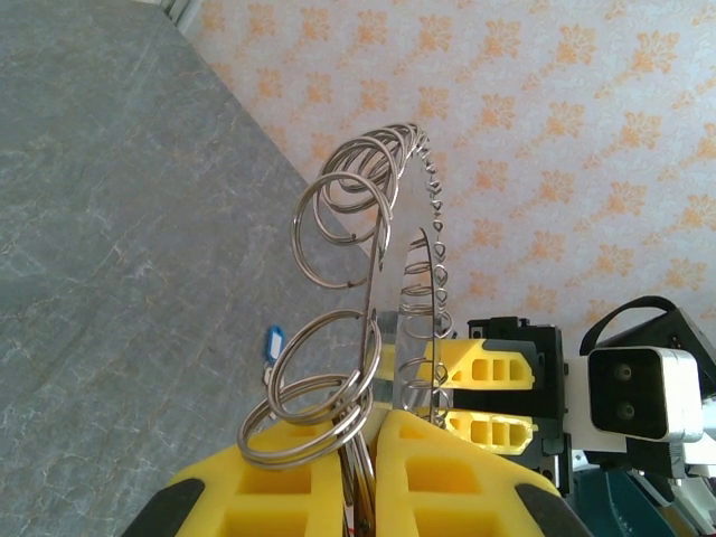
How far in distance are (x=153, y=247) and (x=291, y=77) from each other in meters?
0.421

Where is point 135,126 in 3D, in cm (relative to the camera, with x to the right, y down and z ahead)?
(-25.6, -16.9, 51.7)

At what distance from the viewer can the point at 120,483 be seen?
1.035 feet

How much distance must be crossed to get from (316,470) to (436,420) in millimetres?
151

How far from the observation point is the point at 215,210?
0.536 m

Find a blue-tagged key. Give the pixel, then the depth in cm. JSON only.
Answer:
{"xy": [272, 342], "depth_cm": 48.1}

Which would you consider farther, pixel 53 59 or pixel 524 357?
pixel 53 59

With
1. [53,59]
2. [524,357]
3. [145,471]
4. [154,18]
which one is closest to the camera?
[524,357]

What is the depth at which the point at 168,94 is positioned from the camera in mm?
592

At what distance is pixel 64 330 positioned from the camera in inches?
13.54

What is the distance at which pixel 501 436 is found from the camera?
0.221 meters

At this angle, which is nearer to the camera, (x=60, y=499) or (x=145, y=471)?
(x=60, y=499)

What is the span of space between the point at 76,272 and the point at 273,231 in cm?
26.0

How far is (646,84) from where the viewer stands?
1.833 feet

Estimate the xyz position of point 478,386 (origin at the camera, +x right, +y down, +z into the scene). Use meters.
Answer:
(0.063, 0.059, 0.221)

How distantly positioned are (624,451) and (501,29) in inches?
22.30

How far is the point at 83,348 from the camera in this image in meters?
0.347

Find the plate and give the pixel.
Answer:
[394,336]

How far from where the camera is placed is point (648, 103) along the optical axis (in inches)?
22.25
